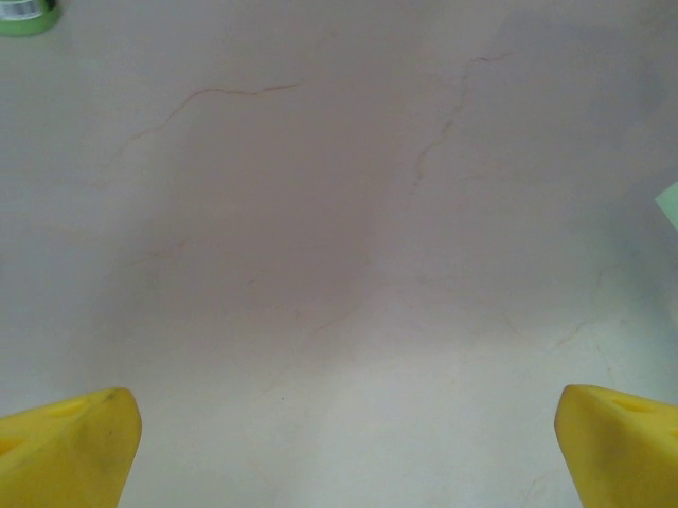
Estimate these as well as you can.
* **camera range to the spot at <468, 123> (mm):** 334
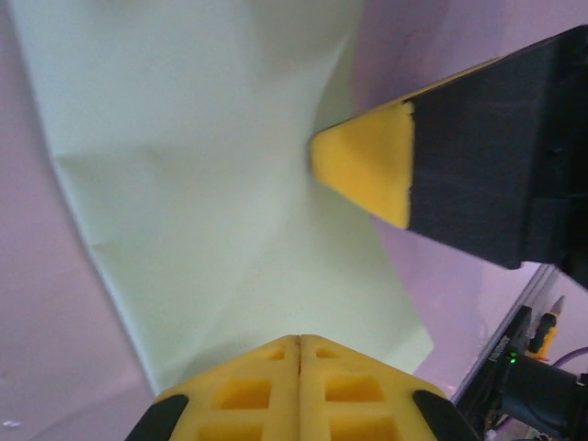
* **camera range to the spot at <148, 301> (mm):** 93
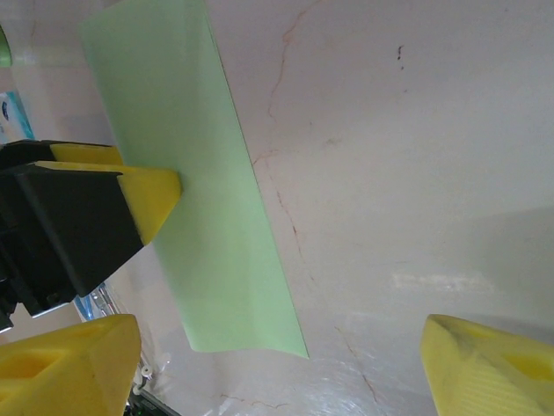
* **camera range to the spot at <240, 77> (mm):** 143
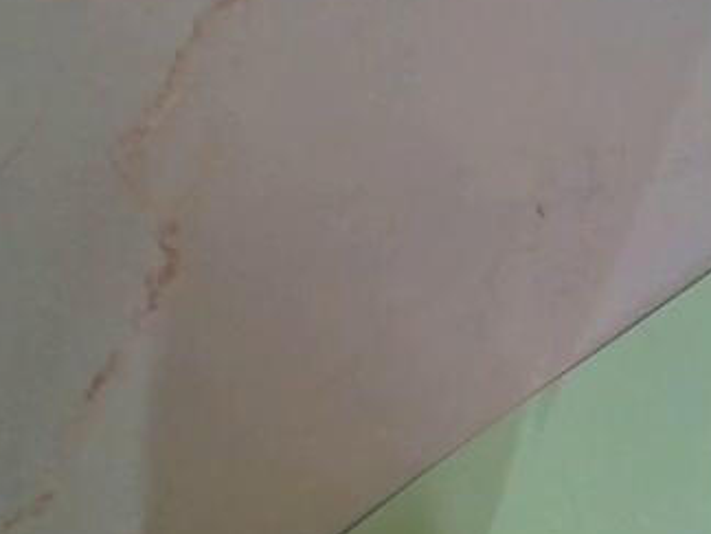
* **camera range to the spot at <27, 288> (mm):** 57
